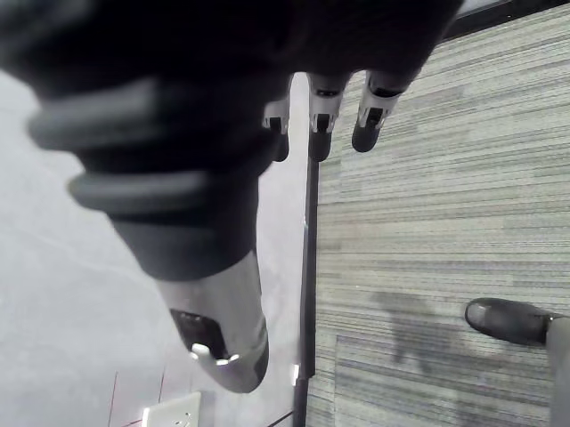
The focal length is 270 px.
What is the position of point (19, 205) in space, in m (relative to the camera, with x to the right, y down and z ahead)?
(-0.253, -0.017, 0.261)

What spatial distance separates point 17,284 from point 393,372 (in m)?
0.65

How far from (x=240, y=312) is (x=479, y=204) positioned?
26.95 inches

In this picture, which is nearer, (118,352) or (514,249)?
(118,352)

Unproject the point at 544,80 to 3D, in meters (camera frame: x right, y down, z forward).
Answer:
(0.599, -0.319, 0.587)

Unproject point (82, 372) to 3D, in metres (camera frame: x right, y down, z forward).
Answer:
(-0.212, 0.163, 0.290)

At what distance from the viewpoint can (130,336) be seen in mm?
337

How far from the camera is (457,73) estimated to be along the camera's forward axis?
0.70m

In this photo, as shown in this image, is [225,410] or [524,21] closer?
[225,410]

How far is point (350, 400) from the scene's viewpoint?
61.0 cm

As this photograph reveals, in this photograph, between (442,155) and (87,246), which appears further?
(442,155)

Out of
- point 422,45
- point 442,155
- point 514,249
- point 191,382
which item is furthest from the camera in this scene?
point 442,155

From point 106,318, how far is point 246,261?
0.33 metres

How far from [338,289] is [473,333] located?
0.29m

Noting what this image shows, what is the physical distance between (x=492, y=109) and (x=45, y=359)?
914 mm

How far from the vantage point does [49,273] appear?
0.28 meters

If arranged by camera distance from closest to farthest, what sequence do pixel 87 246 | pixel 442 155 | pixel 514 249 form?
pixel 87 246
pixel 514 249
pixel 442 155

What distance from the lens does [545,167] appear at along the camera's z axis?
544 mm

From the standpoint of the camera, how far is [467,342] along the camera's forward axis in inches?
20.87

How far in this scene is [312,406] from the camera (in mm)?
652

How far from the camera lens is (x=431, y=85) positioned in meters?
0.73

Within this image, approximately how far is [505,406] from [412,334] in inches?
7.24

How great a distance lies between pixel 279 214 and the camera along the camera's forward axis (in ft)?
2.22
